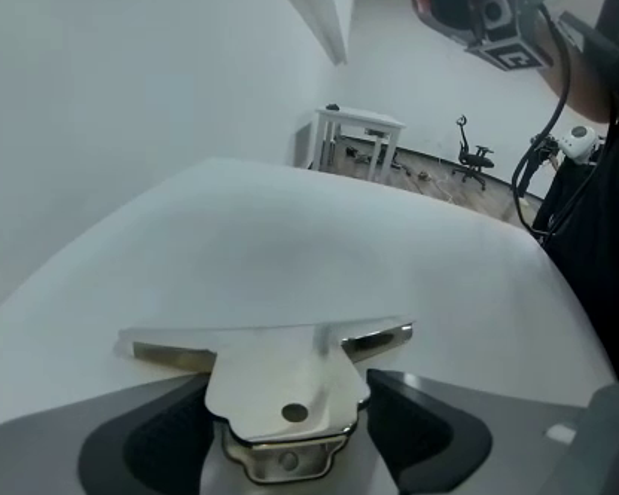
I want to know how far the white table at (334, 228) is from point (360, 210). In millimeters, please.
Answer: approx. 56 millimeters
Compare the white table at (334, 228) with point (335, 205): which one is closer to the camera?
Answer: the white table at (334, 228)
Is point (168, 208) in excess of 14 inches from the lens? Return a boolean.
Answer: false
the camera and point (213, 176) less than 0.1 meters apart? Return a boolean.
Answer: false
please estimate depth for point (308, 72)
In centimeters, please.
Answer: approx. 132.9 centimeters
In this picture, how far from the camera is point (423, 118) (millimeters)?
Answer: approx. 2858 millimeters
